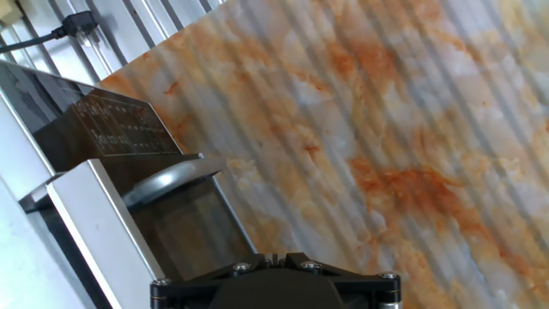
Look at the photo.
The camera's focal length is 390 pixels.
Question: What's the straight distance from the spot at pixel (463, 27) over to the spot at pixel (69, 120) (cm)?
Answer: 41.9 cm

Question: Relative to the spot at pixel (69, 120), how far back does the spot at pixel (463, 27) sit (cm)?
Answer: 19.8 cm

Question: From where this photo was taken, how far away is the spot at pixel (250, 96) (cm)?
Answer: 46.2 cm

